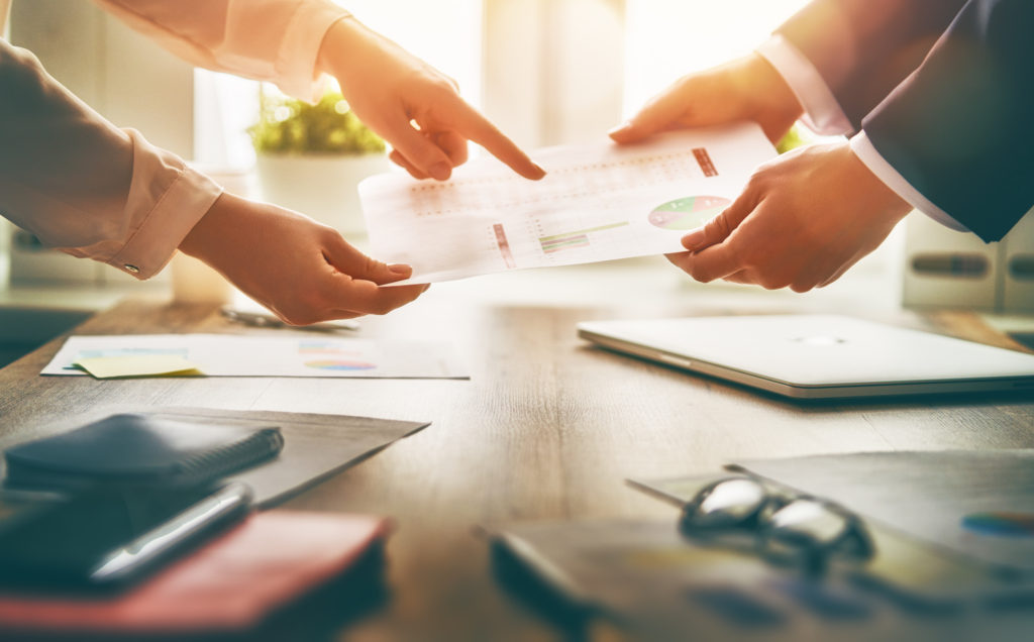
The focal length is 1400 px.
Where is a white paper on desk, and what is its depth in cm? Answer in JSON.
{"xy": [273, 355], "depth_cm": 106.4}
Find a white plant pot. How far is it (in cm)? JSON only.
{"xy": [319, 186], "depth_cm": 166.7}
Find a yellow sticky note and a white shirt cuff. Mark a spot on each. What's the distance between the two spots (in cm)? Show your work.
Yellow sticky note: at (137, 366), depth ≈ 100.5 cm
White shirt cuff: at (899, 181), depth ≈ 93.6 cm
Gap in the image plane ≈ 54.3 cm
Depth gap = 100.5 - 93.6 = 6.9 cm
Total distance = sqrt(gap in the image plane^2 + depth gap^2) = sqrt(54.3^2 + 6.9^2) = 54.7 cm
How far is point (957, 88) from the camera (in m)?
0.905
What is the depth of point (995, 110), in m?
0.896
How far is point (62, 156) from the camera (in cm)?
87.5
